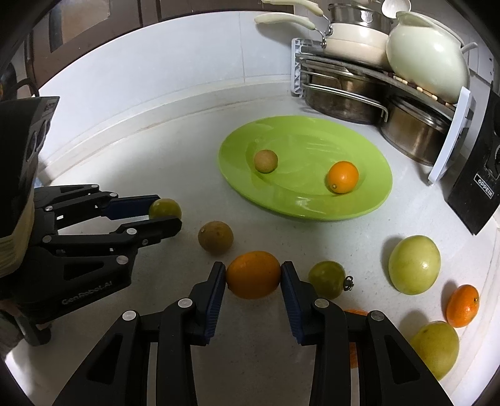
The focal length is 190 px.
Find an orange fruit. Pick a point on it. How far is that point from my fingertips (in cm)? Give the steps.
Where the fingertips would meet: at (254, 267), depth ≈ 12.9 cm
Orange fruit: at (254, 275), depth ≈ 10.9 cm
Ahead = object depth - fingertip depth = 10.9 - 12.9 = -2.0 cm
Right of the fingertips ≈ 0.0 cm
Down from the fingertips ≈ -0.1 cm
Total distance = √(ahead² + right² + down²) = √((-2.0)² + 0.0² + (-0.1)²) = 2.0 cm
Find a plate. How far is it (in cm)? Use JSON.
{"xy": [308, 146], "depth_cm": 25.7}
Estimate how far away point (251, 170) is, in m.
0.215
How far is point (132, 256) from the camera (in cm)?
9.9
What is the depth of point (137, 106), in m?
0.332
